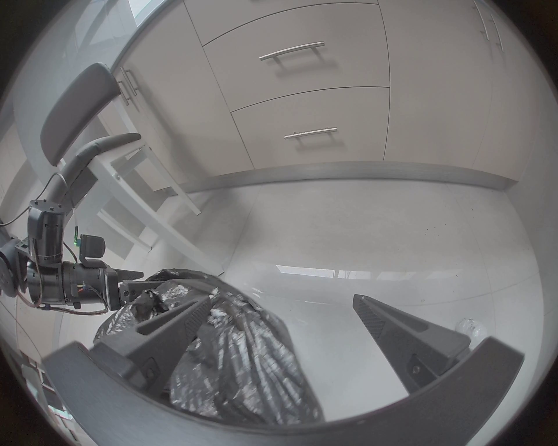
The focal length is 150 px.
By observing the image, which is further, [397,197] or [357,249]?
[397,197]

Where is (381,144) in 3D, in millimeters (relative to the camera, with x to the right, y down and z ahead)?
(306, -234, 363)

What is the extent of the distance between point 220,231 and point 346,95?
597mm

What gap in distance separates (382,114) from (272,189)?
476mm

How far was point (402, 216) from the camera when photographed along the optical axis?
38.8 centimetres

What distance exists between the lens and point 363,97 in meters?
0.281

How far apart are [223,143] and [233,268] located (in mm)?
434

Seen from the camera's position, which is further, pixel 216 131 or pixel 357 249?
pixel 216 131

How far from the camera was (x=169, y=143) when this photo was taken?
1.688 ft

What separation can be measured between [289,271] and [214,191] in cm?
60.6

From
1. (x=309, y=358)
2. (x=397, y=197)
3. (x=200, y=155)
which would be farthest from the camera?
(x=200, y=155)

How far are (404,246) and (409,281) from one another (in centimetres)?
9.7

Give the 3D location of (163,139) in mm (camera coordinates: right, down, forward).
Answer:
(-494, -362, 496)

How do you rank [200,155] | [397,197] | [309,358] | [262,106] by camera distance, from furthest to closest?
1. [200,155]
2. [397,197]
3. [262,106]
4. [309,358]

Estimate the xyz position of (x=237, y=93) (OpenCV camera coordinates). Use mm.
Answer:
(-117, -369, 340)

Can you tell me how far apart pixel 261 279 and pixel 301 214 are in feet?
0.802

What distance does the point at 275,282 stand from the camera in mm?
379

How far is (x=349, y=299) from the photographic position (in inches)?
11.99

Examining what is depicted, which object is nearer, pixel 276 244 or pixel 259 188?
pixel 276 244

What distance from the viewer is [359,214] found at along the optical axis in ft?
1.445

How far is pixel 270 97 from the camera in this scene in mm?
338

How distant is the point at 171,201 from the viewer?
2.823ft

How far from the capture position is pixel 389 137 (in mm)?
338
